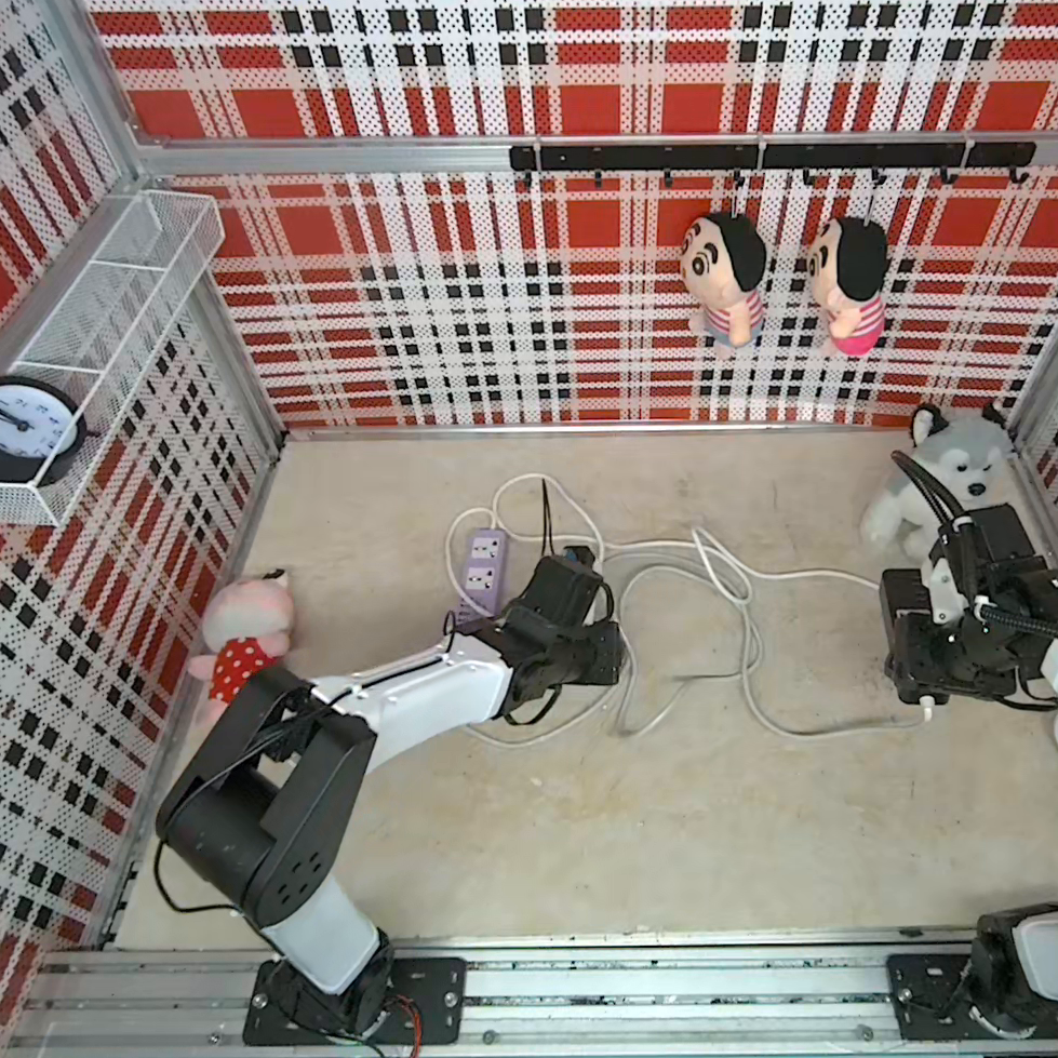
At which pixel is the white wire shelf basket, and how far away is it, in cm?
(161, 249), 91.2 cm
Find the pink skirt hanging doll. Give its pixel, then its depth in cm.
(848, 262), 94.9 cm
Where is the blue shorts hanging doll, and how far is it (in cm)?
(724, 255), 92.5 cm
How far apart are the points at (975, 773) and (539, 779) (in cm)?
49.3
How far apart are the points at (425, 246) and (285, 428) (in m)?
0.434
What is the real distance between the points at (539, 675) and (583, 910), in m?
0.286
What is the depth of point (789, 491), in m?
1.169
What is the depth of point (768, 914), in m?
0.805
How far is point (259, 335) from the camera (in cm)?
112.8
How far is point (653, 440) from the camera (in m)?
1.286
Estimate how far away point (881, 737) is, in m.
0.921
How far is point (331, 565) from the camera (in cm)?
109.0
